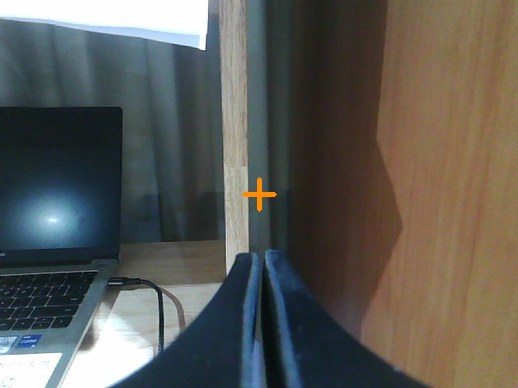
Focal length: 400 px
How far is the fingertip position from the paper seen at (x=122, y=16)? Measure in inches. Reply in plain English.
The paper seen at (x=122, y=16) lies roughly 6.0 in from the fingertips.

